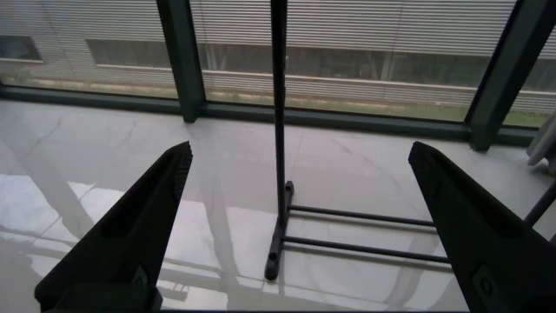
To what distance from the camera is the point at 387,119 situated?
1.418 metres

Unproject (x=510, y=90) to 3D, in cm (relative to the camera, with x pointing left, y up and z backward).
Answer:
(-95.4, 27.1, -114.0)

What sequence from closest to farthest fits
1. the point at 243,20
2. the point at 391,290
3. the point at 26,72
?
the point at 391,290 < the point at 243,20 < the point at 26,72

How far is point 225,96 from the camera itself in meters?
1.559

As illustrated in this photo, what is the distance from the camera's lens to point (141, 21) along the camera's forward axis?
138.2 cm

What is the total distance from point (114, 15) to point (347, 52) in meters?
1.159

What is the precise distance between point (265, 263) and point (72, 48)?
5.192 ft

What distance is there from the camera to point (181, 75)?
137.1cm

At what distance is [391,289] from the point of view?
784mm

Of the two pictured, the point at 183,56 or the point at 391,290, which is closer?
the point at 391,290

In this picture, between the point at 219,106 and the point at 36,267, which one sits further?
the point at 219,106

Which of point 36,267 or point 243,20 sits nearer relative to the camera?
point 36,267

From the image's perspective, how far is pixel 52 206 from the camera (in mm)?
1009

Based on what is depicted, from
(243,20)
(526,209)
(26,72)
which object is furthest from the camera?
(26,72)

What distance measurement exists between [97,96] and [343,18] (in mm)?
1405

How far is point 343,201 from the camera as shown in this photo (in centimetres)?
104.9

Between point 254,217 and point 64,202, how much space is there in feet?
2.310

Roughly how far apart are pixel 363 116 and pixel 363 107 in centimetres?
5.2

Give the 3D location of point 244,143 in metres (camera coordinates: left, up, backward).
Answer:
(0.149, 0.064, -1.335)

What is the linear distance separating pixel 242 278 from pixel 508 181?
1.120 meters

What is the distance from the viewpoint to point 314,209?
3.245ft

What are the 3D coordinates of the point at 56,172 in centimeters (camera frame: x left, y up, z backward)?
(91.1, -6.3, -115.7)

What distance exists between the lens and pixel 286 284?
79.2 centimetres
